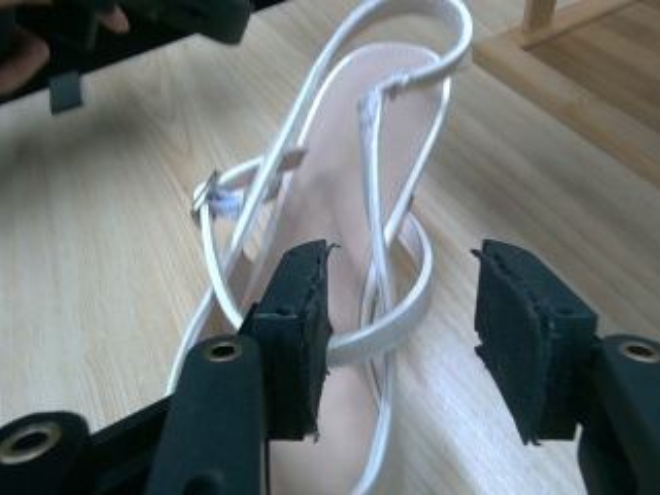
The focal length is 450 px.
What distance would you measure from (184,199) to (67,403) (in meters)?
0.109

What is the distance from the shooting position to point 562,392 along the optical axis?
0.230 feet

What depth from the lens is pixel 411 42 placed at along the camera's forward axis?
0.304 metres

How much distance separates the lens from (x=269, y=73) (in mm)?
307

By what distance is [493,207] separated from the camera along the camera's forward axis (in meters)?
0.207

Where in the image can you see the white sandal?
(364, 207)

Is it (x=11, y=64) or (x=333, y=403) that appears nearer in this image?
(x=333, y=403)

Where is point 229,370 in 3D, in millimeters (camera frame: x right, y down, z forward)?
(-14, 18, 67)

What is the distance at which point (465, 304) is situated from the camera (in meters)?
0.178

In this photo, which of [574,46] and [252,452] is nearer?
[252,452]

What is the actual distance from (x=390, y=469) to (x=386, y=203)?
88 millimetres

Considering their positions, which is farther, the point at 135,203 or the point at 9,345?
the point at 135,203

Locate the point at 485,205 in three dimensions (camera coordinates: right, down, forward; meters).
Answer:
(0.074, -0.020, 0.208)

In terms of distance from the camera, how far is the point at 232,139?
0.880ft

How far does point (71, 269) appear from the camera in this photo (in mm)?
225

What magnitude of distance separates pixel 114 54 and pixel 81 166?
141 mm

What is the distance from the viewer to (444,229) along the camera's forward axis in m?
0.203

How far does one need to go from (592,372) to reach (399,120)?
0.113 meters
